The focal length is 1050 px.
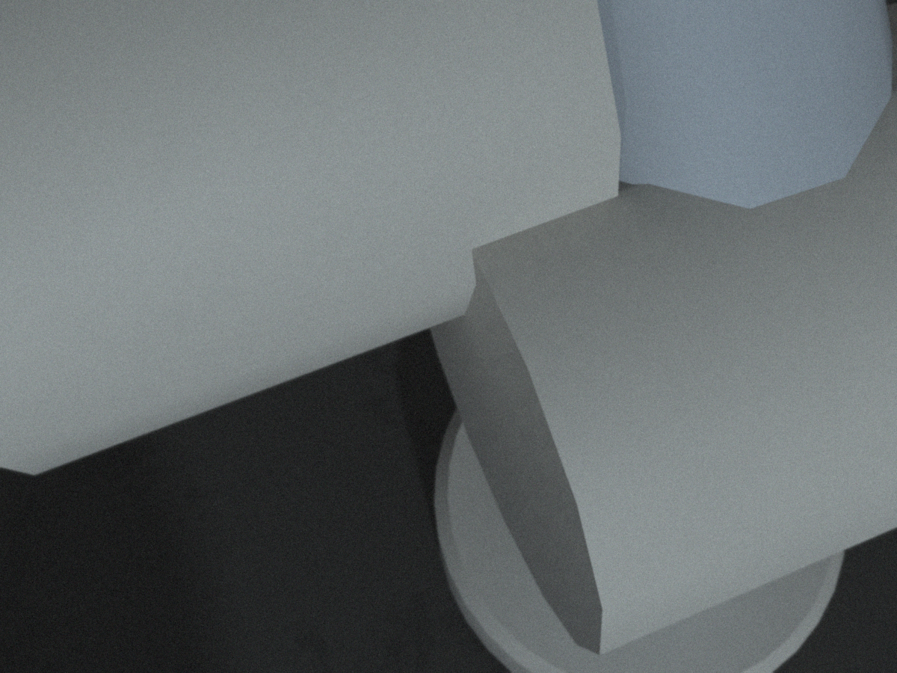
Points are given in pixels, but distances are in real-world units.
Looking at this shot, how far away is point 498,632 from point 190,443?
12.5 centimetres

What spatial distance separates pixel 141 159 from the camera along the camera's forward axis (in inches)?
5.11

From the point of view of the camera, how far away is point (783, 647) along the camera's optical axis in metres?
0.287

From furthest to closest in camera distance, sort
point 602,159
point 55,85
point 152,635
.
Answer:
point 152,635 > point 602,159 > point 55,85

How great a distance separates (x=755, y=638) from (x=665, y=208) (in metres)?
0.174

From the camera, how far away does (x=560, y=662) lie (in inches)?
11.26

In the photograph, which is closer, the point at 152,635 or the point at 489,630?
the point at 489,630

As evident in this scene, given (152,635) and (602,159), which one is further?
(152,635)

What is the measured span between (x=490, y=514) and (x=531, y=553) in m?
0.097

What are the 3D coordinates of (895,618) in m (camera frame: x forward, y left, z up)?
(0.323, -0.138, -0.087)

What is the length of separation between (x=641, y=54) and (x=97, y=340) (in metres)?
0.086

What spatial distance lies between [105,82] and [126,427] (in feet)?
0.187

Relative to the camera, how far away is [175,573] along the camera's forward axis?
0.333m

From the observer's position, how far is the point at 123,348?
14.2 cm

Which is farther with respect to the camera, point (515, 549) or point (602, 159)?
point (515, 549)

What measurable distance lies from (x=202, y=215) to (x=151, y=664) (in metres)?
0.228

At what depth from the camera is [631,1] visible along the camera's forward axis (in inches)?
5.87

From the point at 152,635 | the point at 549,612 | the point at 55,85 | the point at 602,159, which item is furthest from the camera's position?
the point at 152,635

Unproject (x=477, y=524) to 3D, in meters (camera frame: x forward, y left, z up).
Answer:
(0.302, -0.008, -0.054)

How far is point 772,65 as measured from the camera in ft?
0.496

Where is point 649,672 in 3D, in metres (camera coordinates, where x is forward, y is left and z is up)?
(0.284, -0.055, -0.091)

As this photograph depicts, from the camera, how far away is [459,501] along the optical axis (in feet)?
1.001

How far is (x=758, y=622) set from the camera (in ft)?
0.949
